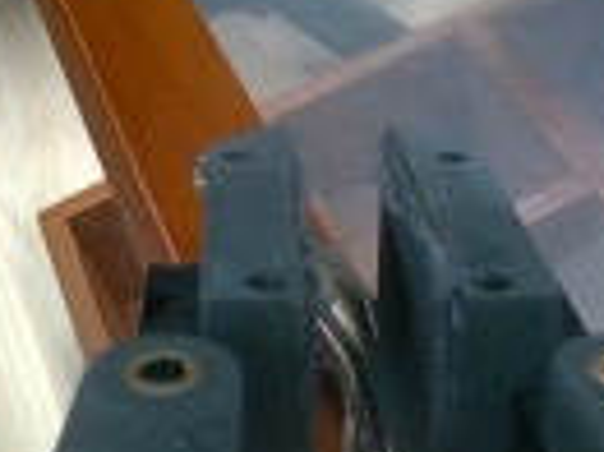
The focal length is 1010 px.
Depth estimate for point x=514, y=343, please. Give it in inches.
3.1 inches.
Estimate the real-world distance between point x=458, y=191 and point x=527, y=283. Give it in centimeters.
1.6 centimeters.
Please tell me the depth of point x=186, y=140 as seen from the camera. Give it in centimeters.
16.4 centimeters.
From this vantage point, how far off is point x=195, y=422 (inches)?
2.6 inches.
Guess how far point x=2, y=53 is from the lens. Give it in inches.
15.2 inches.
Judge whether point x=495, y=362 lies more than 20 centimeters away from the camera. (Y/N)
N.
